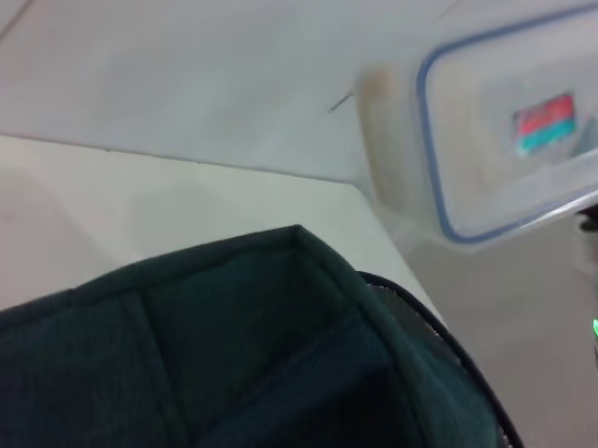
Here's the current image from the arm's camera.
Looking through the camera, point (79, 230) is about 45.9 cm away.
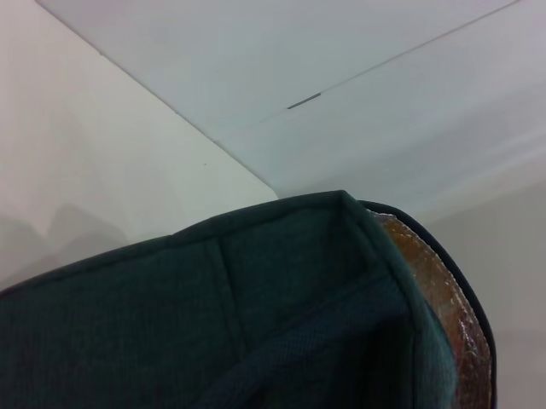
Looking through the camera, point (278, 163) is about 75.2 cm away.
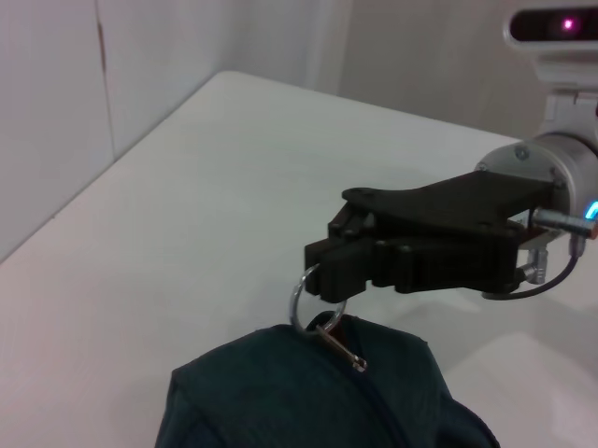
Looking through the camera, point (296, 41) is about 101.6 cm away.
